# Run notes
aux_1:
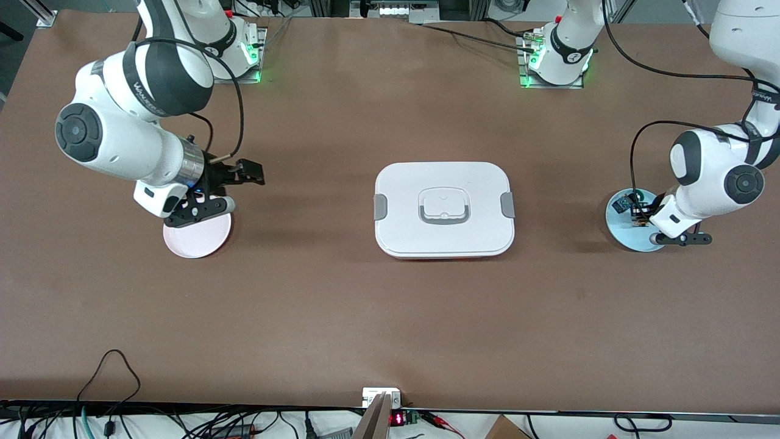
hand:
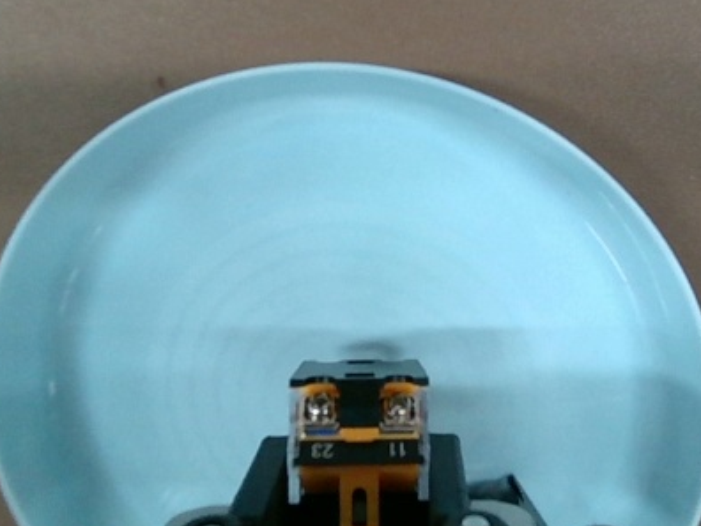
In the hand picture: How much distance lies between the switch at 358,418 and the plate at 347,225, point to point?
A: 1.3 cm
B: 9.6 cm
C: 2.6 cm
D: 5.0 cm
D: 5.0 cm
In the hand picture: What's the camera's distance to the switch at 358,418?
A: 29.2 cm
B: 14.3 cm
B: 14.3 cm
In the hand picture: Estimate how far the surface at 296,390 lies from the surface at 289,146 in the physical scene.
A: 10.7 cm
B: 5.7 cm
B: 5.7 cm
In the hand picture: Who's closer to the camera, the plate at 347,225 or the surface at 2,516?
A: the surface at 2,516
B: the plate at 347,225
B: the plate at 347,225
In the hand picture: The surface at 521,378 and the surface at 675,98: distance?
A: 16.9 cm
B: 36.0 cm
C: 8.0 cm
C: 8.0 cm
